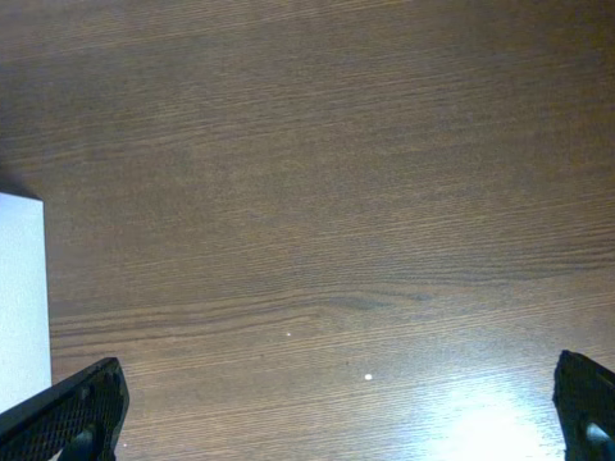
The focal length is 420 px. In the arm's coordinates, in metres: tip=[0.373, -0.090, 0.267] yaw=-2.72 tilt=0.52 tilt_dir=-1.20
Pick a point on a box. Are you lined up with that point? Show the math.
Box: pixel (3, 334)
Where the gripper would land: (316, 296)
Gap right in the image ≈ -0.233 m
Gap up in the image ≈ -0.027 m
Image right, in the arm's axes = (cos(yaw), sin(yaw)) = (cos(-2.72), sin(-2.72)) = (-0.912, -0.409)
Image up, in the arm's axes = (-sin(yaw), cos(yaw)) = (0.409, -0.912)
Move = gap right × image right + gap up × image up = -0.233 × (-0.912, -0.409) + (-0.027) × (0.409, -0.912) = (0.201, 0.120) m
Goal = tip + move = (0.373, -0.090) + (0.201, 0.120) = (0.574, 0.030) m
Length of the move = √(0.201² + 0.120²) = 0.234 m
Lined up (within 0.02 m)? 0.234 ≥ 0.02, so no
